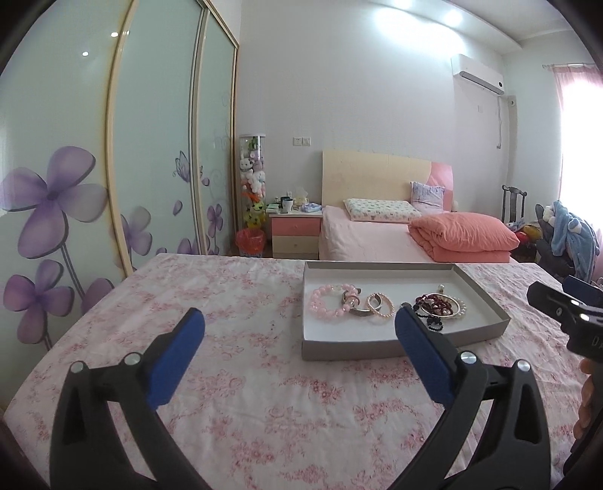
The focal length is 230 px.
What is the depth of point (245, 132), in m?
2.051
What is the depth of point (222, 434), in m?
0.151
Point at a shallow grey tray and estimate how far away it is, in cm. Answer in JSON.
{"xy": [377, 266], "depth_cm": 42.5}
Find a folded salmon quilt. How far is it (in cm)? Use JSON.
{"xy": [464, 236], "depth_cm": 108.5}
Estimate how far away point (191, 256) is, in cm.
51.4
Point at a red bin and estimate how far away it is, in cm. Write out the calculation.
Position in the image: (250, 241)
Edges: (235, 242), (265, 242)
Span in the image = 265 - 235 = 30 px
True span ~ 26.9 cm
Depth = focal length * true span / span in the image = 230 * 26.9 / 30 = 206.2 cm
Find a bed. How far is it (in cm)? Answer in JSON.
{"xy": [362, 241], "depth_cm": 144.6}
